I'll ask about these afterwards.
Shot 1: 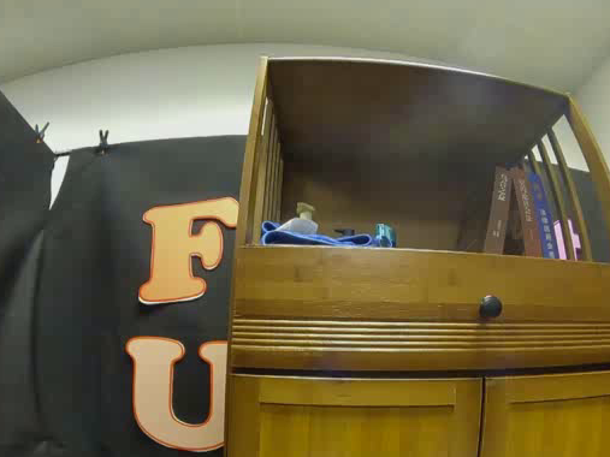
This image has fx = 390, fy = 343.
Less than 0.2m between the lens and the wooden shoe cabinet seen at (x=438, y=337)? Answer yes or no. No.
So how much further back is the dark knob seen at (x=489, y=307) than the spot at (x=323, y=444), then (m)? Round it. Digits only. 0.05
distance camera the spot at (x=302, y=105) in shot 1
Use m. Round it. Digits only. 0.77
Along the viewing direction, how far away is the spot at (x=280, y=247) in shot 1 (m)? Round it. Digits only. 0.43
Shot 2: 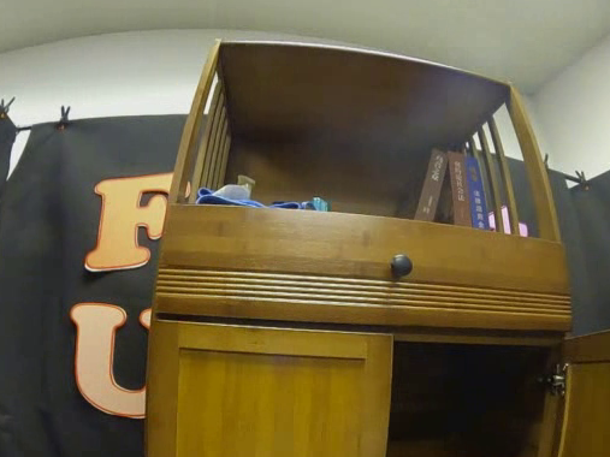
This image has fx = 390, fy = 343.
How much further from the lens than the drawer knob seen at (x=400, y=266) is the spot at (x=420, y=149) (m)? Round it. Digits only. 0.52
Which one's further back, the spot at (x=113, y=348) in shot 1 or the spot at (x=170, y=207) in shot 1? spot at (x=170, y=207) in shot 1
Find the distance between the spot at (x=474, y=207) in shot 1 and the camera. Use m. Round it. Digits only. 0.83
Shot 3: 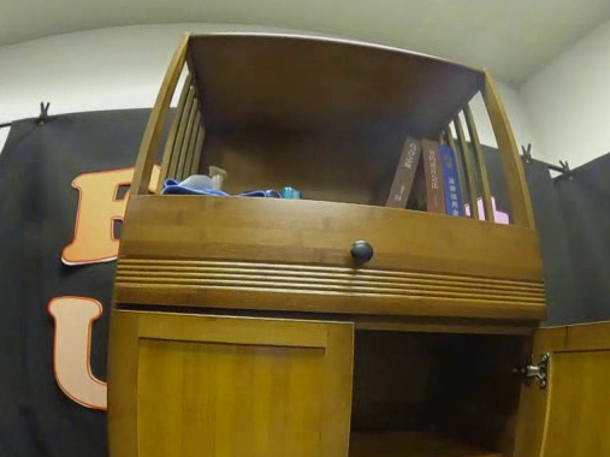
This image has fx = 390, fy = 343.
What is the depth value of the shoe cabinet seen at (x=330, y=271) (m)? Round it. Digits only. 0.43
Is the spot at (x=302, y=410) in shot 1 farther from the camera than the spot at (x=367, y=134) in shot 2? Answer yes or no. No.
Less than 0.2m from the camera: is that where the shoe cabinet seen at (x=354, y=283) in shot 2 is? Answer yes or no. No.
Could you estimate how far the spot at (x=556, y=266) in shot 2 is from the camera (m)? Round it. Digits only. 0.47
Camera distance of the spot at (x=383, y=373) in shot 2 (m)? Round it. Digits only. 0.39
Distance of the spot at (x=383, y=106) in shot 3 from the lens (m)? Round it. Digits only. 0.85
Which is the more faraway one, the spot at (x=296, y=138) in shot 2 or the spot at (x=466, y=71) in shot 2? spot at (x=296, y=138) in shot 2
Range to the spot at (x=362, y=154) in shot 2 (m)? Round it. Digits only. 0.98
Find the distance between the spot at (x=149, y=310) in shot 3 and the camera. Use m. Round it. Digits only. 0.39
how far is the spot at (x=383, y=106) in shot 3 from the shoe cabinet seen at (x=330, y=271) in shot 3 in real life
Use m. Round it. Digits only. 0.59
